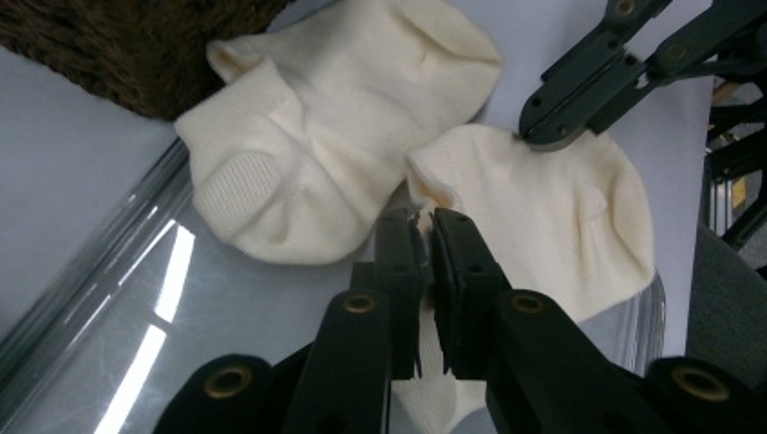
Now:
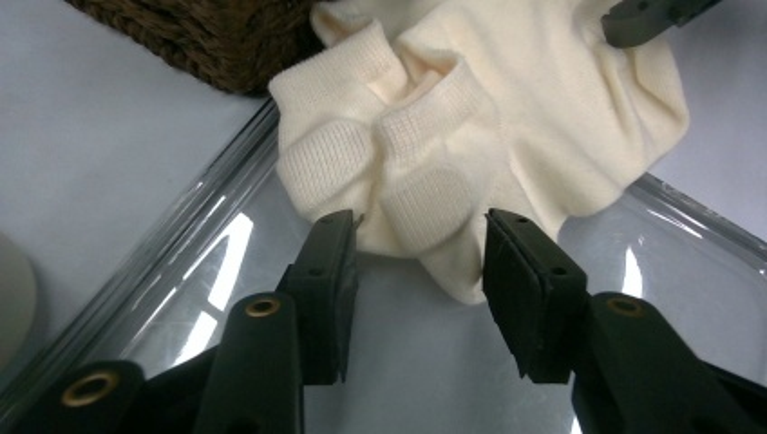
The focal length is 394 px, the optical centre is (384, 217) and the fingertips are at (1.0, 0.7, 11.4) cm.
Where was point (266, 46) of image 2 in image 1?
[183, 76]
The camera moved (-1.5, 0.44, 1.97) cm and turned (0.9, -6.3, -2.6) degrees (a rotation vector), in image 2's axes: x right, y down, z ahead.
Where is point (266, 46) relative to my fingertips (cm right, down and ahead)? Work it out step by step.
In image 1: (183, 76)
Lens distortion: small
With the camera's turn undone = (183, 76) rotated by (-0.9, 6.3, 2.6) degrees = (242, 82)
Disparity in y = 82 - 46 = 36 px
Pixels from centre = 82 - 217 = -135 px
Depth = (focal length · move down - pixels from centre · move ahead) / disparity = (394 · 0.44 - (-135) · 1.97) / 36 = (173.36 - (-265.95)) / 36 = 439.31 / 36 = 12.2 cm
Right of the camera = (x - centre x) · depth / focal length = (266 - 384) · 12.2 / 394 = -3.7 cm
Down from the camera = (y - centre y) · depth / focal length = (46 - 217) · 12.2 / 394 = -5.3 cm
Offset = (right, down, depth) - fingertips = (-3.7, -5.3, 12.2) - (1.0, 0.7, 11.4) = (-4.7, -6.0, 0.8) cm
Is that point where the fingertips would close? no
